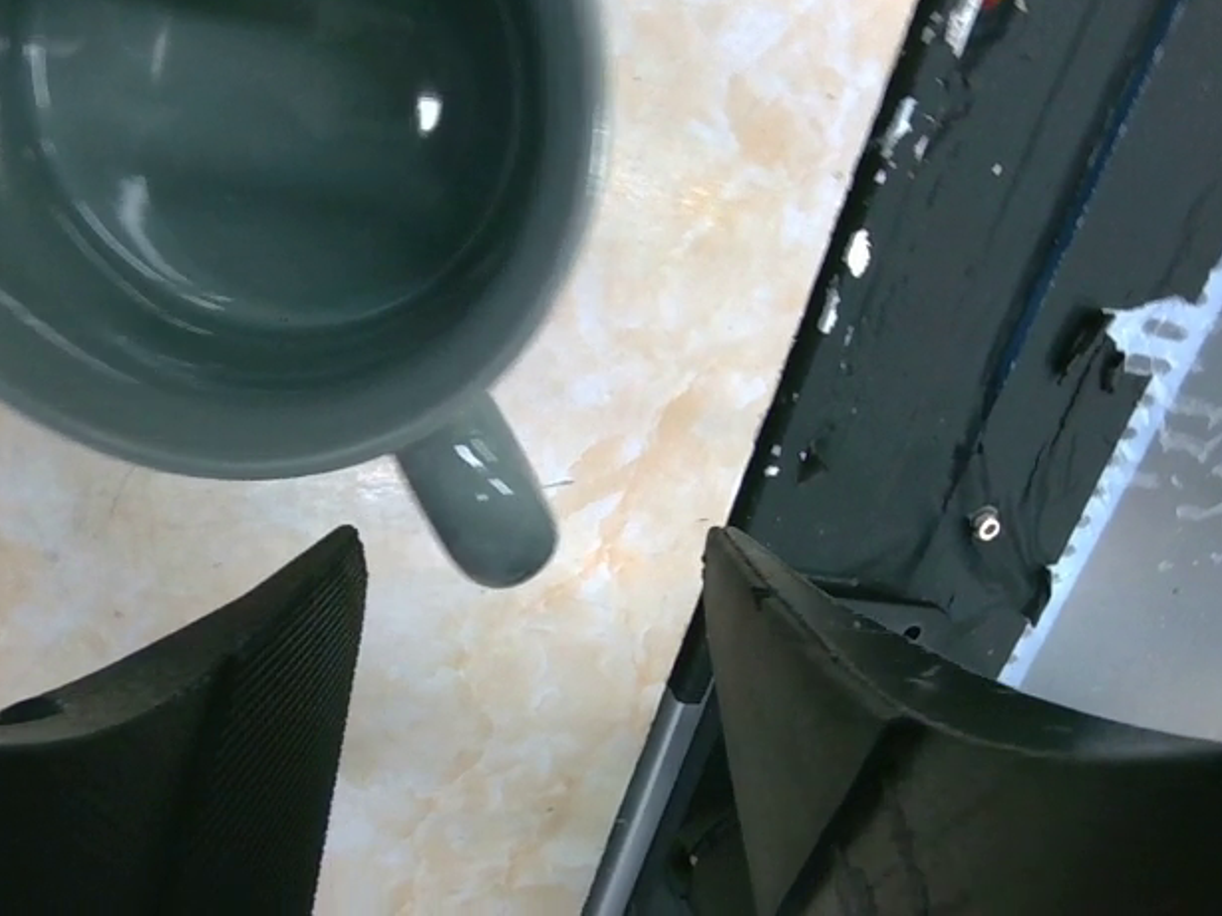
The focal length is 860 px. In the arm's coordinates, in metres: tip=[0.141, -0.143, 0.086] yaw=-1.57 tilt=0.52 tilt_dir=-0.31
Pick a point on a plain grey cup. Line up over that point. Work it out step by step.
Plain grey cup: pixel (207, 181)
Where the gripper would land: (481, 405)
Gap right in the image ≈ -0.058 m
Gap up in the image ≈ 0.057 m
Image right, in the arm's axes = (cos(yaw), sin(yaw)) = (cos(-1.57), sin(-1.57)) = (0.001, -1.000)
Image up, in the arm's axes = (-sin(yaw), cos(yaw)) = (1.000, 0.001)
Move = gap right × image right + gap up × image up = -0.058 × (0.001, -1.000) + 0.057 × (1.000, 0.001) = (0.057, 0.058) m
New position = tip + move = (0.141, -0.143) + (0.057, 0.058) = (0.198, -0.085) m
Length of the move = √(0.057² + 0.058²) = 0.081 m
Lined up to begin with (within 0.02 m)? 0.081 ≥ 0.02, so no
